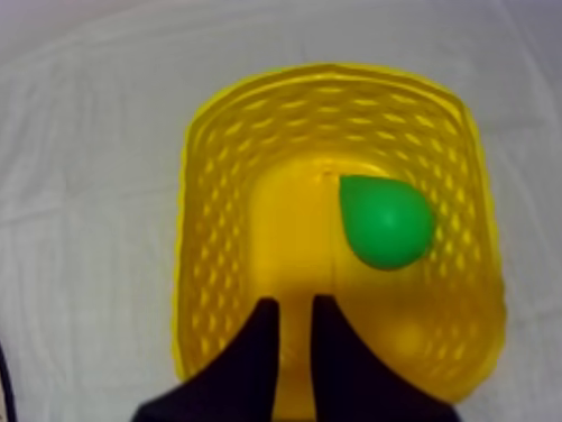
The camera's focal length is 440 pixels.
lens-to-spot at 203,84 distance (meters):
0.382
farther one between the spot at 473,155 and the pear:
pear
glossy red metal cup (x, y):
no glossy red metal cup visible
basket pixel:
220,202
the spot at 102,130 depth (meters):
0.377
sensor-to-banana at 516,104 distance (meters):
no banana in view
